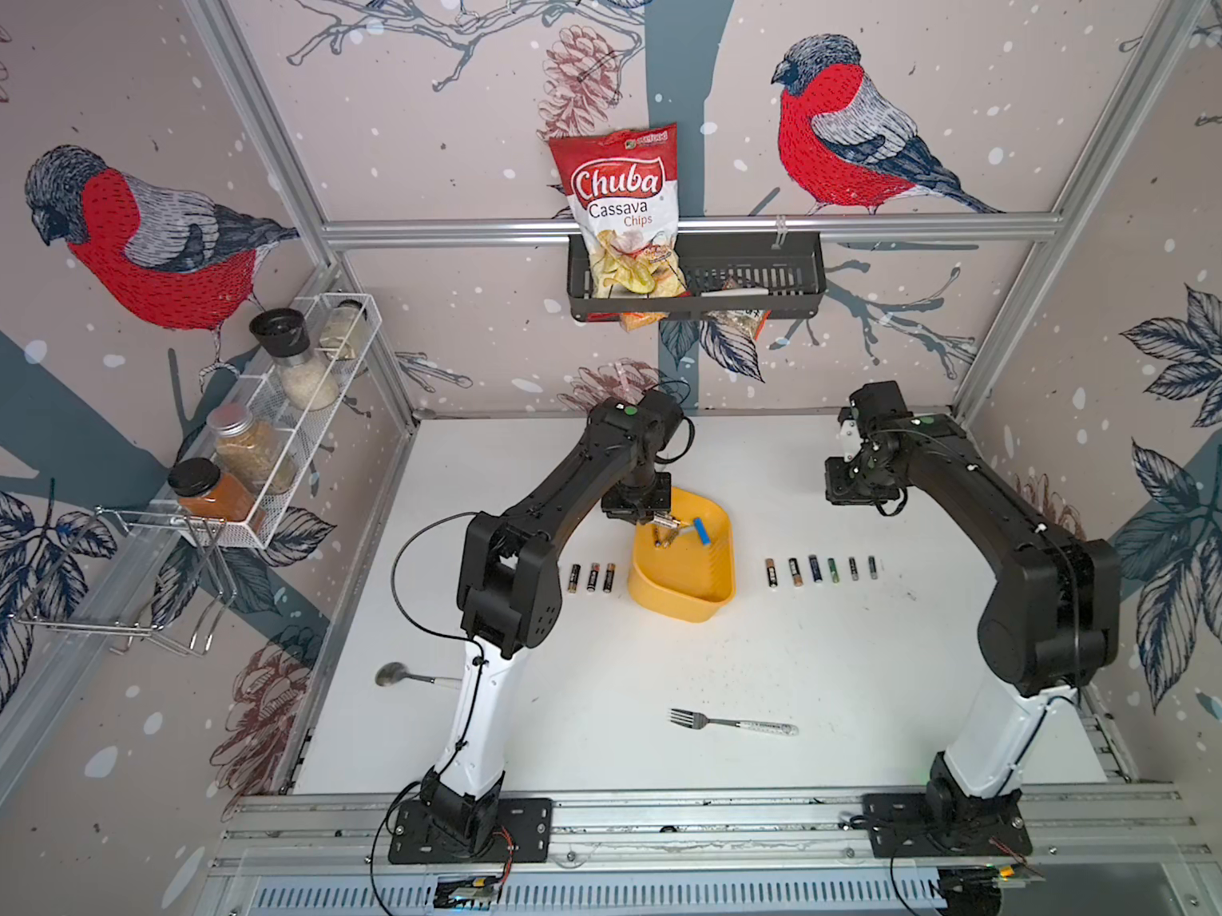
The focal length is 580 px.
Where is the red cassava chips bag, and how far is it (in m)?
(630, 227), 0.860 m
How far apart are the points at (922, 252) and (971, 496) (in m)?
0.63
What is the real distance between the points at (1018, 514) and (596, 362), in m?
0.84
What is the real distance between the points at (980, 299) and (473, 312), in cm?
96.9
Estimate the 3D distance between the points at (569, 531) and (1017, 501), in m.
0.44
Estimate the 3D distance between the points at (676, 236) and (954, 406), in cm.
75.7
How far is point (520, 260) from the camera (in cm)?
102.9
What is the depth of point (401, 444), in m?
1.26
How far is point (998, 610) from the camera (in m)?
0.52
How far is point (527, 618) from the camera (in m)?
0.56
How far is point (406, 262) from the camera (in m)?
1.01
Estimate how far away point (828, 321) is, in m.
1.14
